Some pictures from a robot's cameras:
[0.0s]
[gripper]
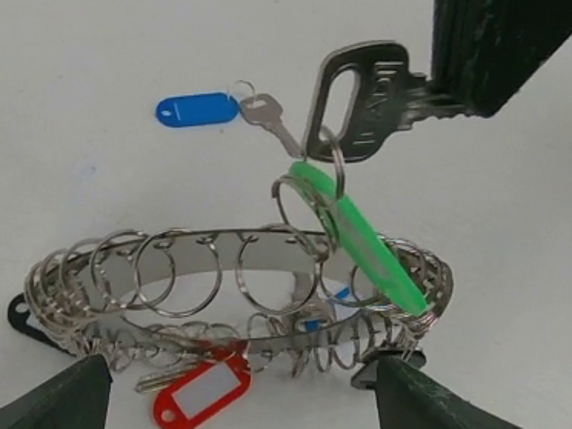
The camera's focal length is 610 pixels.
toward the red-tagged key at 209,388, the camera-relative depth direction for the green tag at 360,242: farther
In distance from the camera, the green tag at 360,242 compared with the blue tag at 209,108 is closer.
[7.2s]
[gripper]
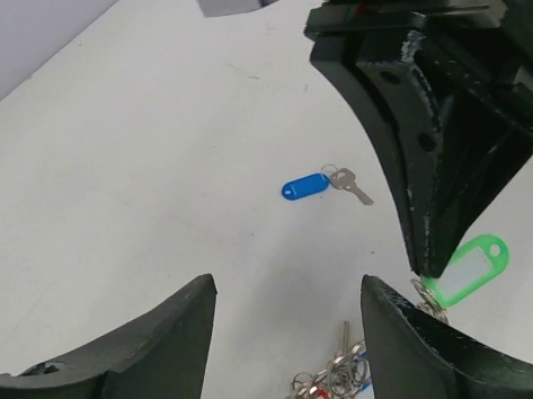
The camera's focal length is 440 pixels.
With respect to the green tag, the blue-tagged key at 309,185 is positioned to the left in the frame.
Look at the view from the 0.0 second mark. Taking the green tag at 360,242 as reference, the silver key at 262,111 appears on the left side in the photo.
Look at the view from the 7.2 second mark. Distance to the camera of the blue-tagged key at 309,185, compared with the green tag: farther.
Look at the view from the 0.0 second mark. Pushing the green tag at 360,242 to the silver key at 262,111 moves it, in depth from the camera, farther
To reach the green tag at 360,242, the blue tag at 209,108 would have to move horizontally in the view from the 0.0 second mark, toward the right.
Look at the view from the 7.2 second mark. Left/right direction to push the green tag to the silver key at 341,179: left.
